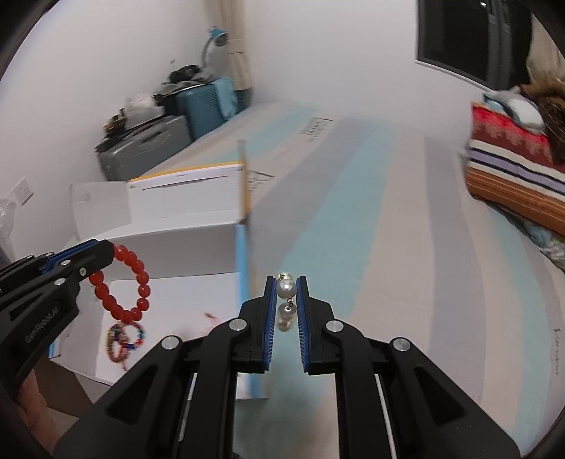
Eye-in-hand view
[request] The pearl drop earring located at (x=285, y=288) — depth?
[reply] about 117mm
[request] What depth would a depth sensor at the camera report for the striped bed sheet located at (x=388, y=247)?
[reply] about 436mm
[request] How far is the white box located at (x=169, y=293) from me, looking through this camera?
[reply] about 349mm
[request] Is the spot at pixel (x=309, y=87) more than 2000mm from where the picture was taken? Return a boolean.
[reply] false
